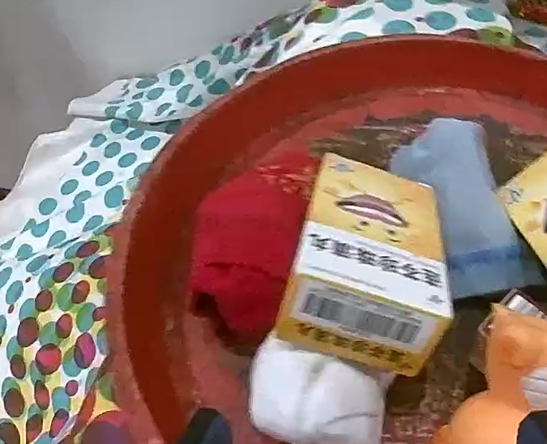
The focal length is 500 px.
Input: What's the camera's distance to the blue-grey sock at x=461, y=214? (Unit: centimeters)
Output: ~20.5cm
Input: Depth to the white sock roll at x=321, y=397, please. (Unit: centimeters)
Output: ~15.0cm
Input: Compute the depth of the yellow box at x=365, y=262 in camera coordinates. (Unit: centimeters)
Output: ~15.1cm
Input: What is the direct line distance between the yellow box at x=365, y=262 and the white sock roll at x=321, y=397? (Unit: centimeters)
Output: ~4.5cm
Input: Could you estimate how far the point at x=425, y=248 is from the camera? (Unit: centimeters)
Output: ~16.7cm
